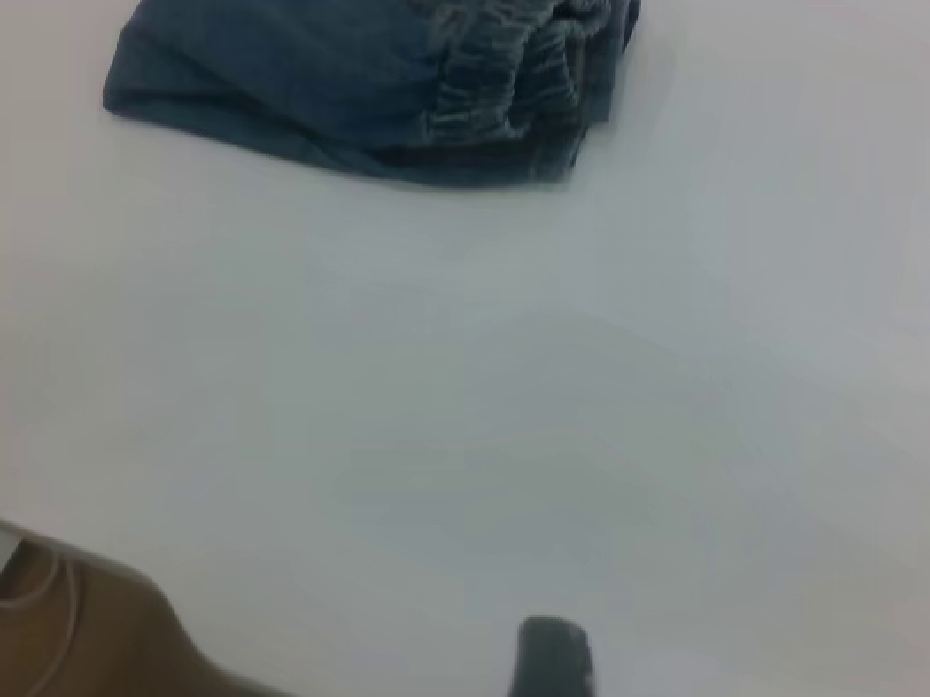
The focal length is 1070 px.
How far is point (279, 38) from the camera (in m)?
0.619
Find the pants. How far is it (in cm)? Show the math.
Pixel: (307, 59)
Endpoints: (107, 78), (615, 78)
Size in pixels = 615 − 107 = 508 px
True size ≈ 29.3 cm
Distance = focal length × true size ÷ size in pixels = 1070 × 29.3 ÷ 508 = 61.7 cm
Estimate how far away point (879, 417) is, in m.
0.502
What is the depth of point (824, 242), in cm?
55.5
